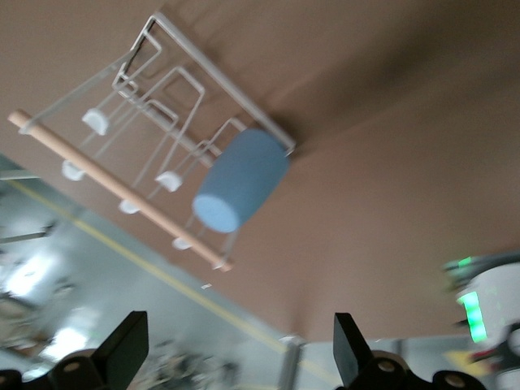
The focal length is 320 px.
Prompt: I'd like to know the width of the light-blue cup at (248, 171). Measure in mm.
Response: Roughly 68mm.

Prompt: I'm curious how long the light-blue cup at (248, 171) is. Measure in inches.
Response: It's about 4.9in long.

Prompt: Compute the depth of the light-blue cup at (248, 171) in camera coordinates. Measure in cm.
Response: About 32.7cm from the camera.

